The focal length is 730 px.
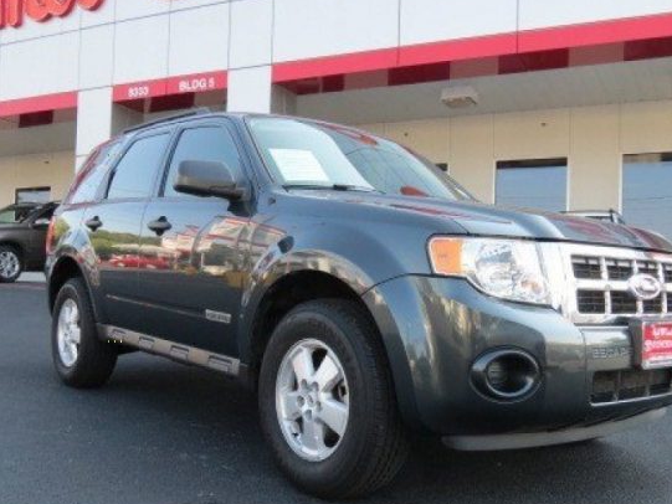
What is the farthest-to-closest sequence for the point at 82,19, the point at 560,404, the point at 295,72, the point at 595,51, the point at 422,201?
the point at 82,19
the point at 295,72
the point at 595,51
the point at 422,201
the point at 560,404

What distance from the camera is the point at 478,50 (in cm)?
1094

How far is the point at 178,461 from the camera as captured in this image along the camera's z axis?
11.9ft

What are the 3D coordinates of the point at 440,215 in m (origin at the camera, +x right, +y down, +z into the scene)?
(0.42, -0.15, 2.92)

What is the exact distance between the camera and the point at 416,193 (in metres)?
3.90

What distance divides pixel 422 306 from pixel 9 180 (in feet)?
72.1

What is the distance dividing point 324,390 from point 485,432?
69cm

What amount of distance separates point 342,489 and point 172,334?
1.63 meters

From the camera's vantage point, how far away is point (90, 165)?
5.68 metres

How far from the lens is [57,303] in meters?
5.47

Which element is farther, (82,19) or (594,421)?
(82,19)

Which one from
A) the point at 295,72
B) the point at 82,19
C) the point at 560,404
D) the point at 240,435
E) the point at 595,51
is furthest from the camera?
the point at 82,19

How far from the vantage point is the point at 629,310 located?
3043 millimetres

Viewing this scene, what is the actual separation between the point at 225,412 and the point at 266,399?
4.70 feet

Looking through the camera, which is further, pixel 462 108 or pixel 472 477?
pixel 462 108

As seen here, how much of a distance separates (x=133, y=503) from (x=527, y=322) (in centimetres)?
178

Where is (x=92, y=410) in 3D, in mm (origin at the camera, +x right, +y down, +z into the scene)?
(-1520, 992, 4578)

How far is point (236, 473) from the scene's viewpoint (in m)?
3.43

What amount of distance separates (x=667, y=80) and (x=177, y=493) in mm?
11591

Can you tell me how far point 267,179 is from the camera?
3626 mm

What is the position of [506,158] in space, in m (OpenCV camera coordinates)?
(3.41, -1.87, 14.64)

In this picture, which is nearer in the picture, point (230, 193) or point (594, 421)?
point (594, 421)

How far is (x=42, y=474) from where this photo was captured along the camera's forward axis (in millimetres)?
3360
